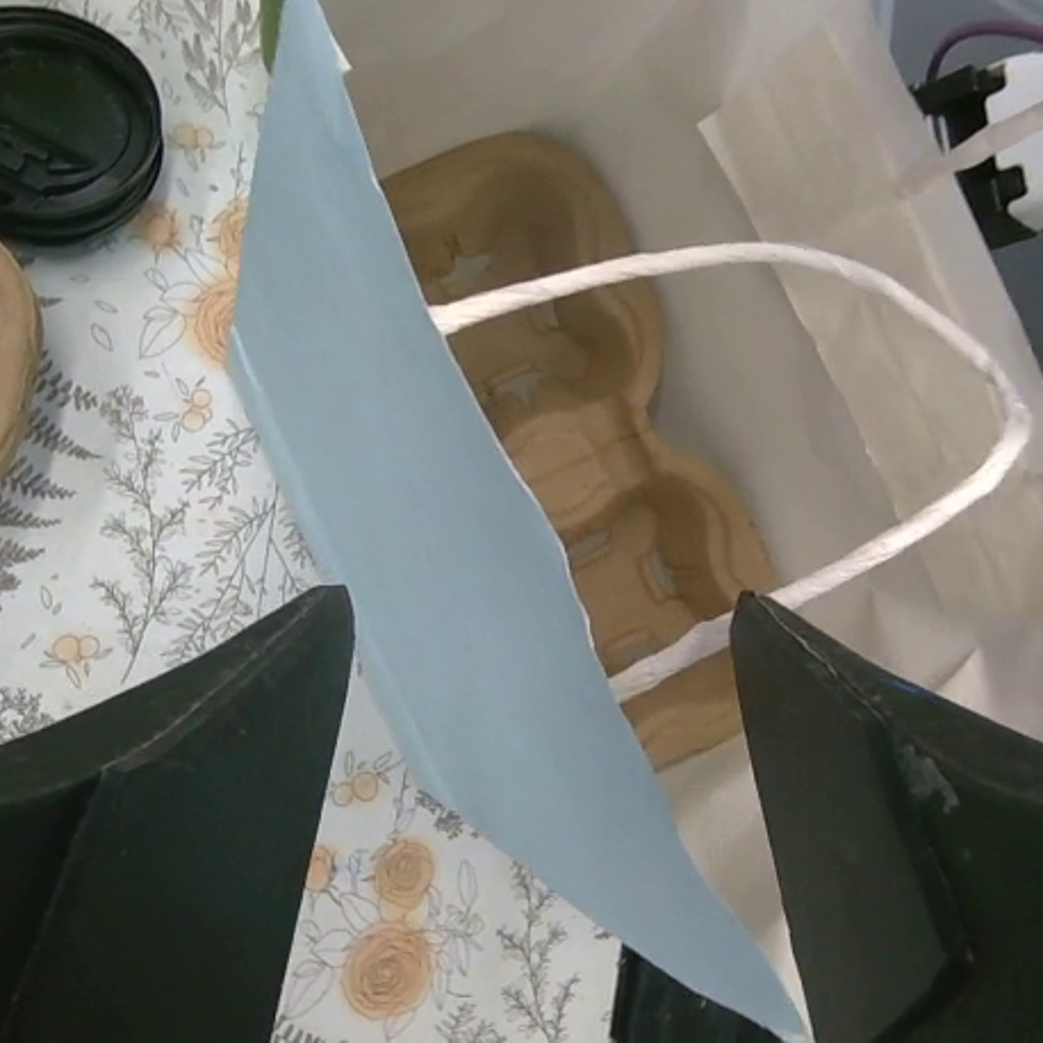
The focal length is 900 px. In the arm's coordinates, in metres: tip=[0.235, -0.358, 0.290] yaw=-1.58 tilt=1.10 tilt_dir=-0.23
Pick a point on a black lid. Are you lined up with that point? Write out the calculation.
Black lid: at (28, 115)
Where the gripper would land, going straight down: (305, 646)
Offset right in the picture: about -0.125 m
Offset up in the picture: about 0.205 m
Picture right, in the arm's axes = (cos(yaw), sin(yaw)) = (cos(-1.58), sin(-1.58)) = (-0.009, -1.000)
Picture up, in the arm's axes = (-sin(yaw), cos(yaw)) = (1.000, -0.009)
Move = offset right * picture right + offset up * picture up = -0.125 * (-0.009, -1.000) + 0.205 * (1.000, -0.009) = (0.206, 0.123) m
Target = tip + move = (0.235, -0.358) + (0.206, 0.123) = (0.441, -0.235) m
Length of the move = sqrt(0.206^2 + 0.123^2) = 0.240 m
Lined up (within 0.02 m)? 0.240 >= 0.02, so no
